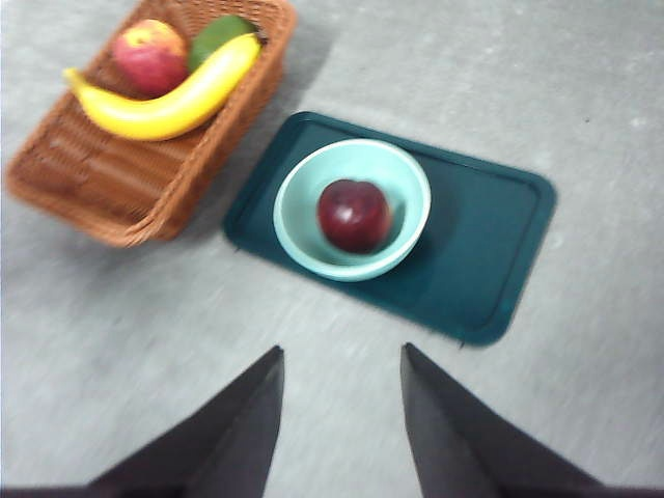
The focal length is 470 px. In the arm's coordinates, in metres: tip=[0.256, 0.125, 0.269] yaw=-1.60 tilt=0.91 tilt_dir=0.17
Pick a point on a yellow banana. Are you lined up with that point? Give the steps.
Yellow banana: at (167, 104)
Spot straight below the gripper: (422, 458)
Offset right in the image ≈ -0.213 m
Offset up in the image ≈ 0.306 m
Image right, in the arm's axes = (cos(yaw), sin(yaw)) = (cos(-1.60), sin(-1.60)) = (-0.029, -1.000)
Image up, in the arm's axes = (-sin(yaw), cos(yaw)) = (1.000, -0.029)
Move = offset right * image right + offset up * image up = -0.213 * (-0.029, -1.000) + 0.306 * (1.000, -0.029) = (0.312, 0.204) m
New position = tip + move = (0.256, 0.125) + (0.312, 0.204) = (0.568, 0.329) m
Length of the move = sqrt(0.312^2 + 0.204^2) = 0.373 m
Lined up (within 0.02 m)? 0.373 >= 0.02, so no
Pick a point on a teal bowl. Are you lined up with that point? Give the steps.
Teal bowl: at (296, 233)
Spot straight below the gripper: (422, 458)
Offset right in the image ≈ -0.083 m
Offset up in the image ≈ 0.159 m
Image right, in the arm's axes = (cos(yaw), sin(yaw)) = (cos(-1.60), sin(-1.60)) = (-0.029, -1.000)
Image up, in the arm's axes = (-sin(yaw), cos(yaw)) = (1.000, -0.029)
Move = offset right * image right + offset up * image up = -0.083 * (-0.029, -1.000) + 0.159 * (1.000, -0.029) = (0.161, 0.078) m
New position = tip + move = (0.256, 0.125) + (0.161, 0.078) = (0.417, 0.203) m
Length of the move = sqrt(0.161^2 + 0.078^2) = 0.179 m
Lined up (within 0.02 m)? 0.179 >= 0.02, so no
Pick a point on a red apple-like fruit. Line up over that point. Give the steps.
Red apple-like fruit: at (150, 54)
Spot straight below the gripper: (422, 458)
Offset right in the image ≈ -0.226 m
Offset up in the image ≈ 0.354 m
Image right, in the arm's axes = (cos(yaw), sin(yaw)) = (cos(-1.60), sin(-1.60)) = (-0.029, -1.000)
Image up, in the arm's axes = (-sin(yaw), cos(yaw)) = (1.000, -0.029)
Move = offset right * image right + offset up * image up = -0.226 * (-0.029, -1.000) + 0.354 * (1.000, -0.029) = (0.361, 0.216) m
New position = tip + move = (0.256, 0.125) + (0.361, 0.216) = (0.617, 0.341) m
Length of the move = sqrt(0.361^2 + 0.216^2) = 0.421 m
Lined up already (within 0.02 m)? 0.421 >= 0.02, so no
